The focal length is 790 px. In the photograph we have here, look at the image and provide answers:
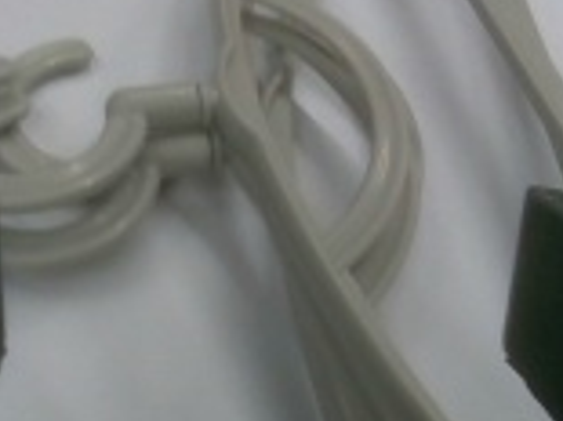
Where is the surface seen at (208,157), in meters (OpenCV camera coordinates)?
(-0.021, -0.015, 0.224)

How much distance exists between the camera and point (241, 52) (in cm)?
24.0

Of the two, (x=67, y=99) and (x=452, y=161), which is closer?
(x=67, y=99)

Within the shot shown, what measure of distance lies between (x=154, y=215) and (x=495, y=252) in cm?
10.2

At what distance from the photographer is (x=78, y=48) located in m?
0.25

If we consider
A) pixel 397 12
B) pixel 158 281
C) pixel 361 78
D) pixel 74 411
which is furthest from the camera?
pixel 397 12

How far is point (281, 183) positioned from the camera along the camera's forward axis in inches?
8.08

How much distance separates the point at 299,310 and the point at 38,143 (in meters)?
0.09

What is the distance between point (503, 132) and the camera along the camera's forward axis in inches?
10.98

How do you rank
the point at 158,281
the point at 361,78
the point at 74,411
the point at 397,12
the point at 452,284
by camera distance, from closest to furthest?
the point at 74,411 → the point at 158,281 → the point at 452,284 → the point at 361,78 → the point at 397,12

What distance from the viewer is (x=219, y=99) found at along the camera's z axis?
22.2cm

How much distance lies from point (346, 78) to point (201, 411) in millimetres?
121

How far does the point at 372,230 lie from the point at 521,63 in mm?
94

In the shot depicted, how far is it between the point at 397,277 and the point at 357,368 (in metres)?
0.05

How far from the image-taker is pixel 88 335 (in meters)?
0.20

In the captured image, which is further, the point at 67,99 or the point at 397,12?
the point at 397,12

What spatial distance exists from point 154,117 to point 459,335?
10.3 cm

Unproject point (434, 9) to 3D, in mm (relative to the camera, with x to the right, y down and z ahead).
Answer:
(59, -79, 316)

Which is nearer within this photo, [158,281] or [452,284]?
[158,281]

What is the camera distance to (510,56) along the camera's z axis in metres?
0.28

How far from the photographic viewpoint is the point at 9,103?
22.7 centimetres

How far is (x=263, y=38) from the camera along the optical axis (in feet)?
0.86

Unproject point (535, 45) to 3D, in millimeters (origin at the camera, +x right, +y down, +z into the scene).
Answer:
(87, -58, 286)
